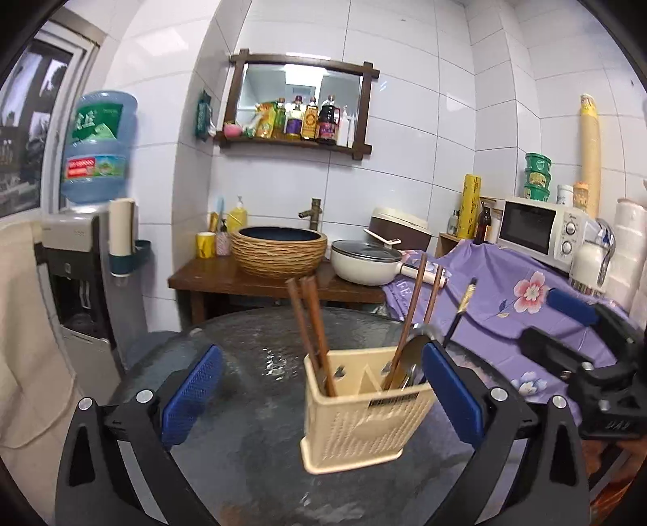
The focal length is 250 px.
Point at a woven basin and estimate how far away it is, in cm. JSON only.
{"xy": [279, 253], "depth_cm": 82.5}
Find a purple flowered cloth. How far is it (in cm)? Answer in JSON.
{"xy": [508, 298], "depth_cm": 74.8}
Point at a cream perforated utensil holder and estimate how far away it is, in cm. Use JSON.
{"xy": [364, 426], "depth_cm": 21.2}
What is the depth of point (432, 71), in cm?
102.1
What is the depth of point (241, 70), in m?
0.907
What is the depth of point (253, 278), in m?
0.876
